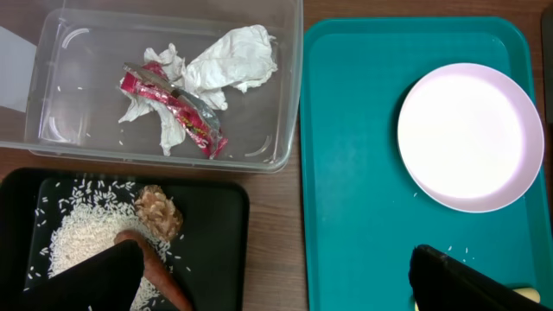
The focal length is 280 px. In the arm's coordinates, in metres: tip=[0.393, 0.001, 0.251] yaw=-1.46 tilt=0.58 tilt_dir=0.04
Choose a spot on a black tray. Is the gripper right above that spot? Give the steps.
Black tray: at (212, 203)
Where the gripper would land: (266, 209)
Offset right in the picture ≈ -0.067 m
Offset up in the picture ≈ 0.006 m
Picture right, in the arm's axes = (cos(yaw), sin(yaw)) = (cos(-1.46), sin(-1.46)) = (0.111, -0.994)
Picture up, in the arm's axes = (-sin(yaw), cos(yaw)) = (0.994, 0.111)
Move = offset right × picture right + offset up × picture up = -0.067 × (0.111, -0.994) + 0.006 × (0.994, 0.111) = (-0.001, 0.067) m
New position = tip + move = (0.393, 0.001) + (-0.001, 0.067) = (0.392, 0.068) m
Distance to move = √((-0.001)² + 0.067²) = 0.067 m
Lined up (within 0.02 m)? 0.067 ≥ 0.02, so no
